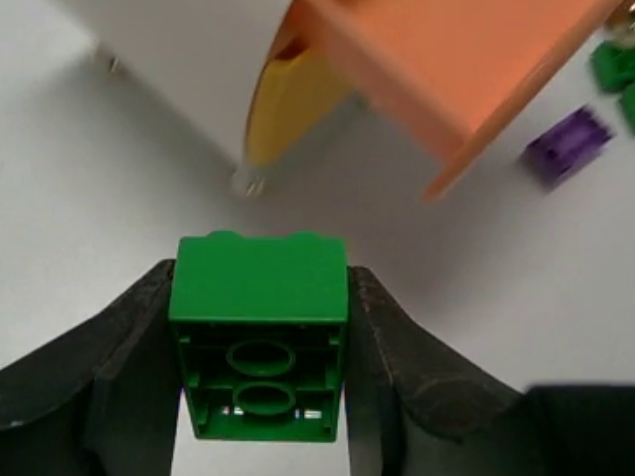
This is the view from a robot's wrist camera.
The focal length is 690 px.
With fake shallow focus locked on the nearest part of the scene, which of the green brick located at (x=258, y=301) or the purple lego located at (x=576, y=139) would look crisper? The green brick.
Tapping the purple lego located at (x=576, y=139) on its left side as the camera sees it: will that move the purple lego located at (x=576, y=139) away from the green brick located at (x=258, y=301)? Yes.
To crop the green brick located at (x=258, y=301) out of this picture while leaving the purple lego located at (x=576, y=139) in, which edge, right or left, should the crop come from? Left.
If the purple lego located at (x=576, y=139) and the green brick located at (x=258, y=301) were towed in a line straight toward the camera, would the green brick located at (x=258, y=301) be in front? Yes.
